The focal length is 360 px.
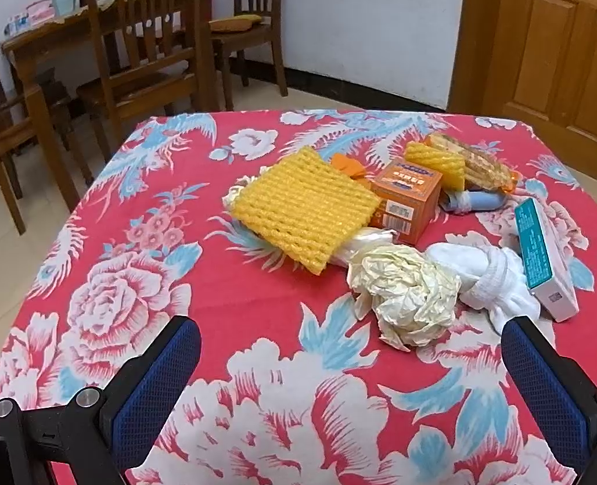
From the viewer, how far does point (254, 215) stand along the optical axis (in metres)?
0.232

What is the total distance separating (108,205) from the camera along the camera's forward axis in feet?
1.096

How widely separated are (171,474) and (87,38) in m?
1.160

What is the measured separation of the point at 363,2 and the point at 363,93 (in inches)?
18.83

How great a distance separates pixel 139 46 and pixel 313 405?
114.6 centimetres

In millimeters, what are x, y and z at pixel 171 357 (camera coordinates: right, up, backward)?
(-37, -33, -96)

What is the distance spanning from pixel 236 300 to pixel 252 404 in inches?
3.07

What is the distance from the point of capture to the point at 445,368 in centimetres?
19.5

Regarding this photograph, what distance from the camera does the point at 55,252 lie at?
288 mm

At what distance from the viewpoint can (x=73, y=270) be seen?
0.890 feet

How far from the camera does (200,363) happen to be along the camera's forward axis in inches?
8.34

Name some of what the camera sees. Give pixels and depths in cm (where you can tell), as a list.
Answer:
- yellow foam net [305, 208]
- orange box [406, 196]: 24.9 cm
- crumpled cream paper ball [409, 289]: 18.1 cm
- red floral tablecloth [142, 260]: 27.8 cm
- snack packet [479, 161]: 28.2 cm

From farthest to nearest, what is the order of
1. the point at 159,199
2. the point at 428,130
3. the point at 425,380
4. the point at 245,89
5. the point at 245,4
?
1. the point at 245,89
2. the point at 245,4
3. the point at 428,130
4. the point at 159,199
5. the point at 425,380

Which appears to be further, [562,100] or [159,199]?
[562,100]

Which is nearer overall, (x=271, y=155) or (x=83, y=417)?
(x=83, y=417)

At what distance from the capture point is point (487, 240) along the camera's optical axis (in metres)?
0.271

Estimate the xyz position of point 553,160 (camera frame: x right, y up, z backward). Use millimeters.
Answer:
(322, 102, -364)

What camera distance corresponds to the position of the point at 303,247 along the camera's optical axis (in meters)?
0.222
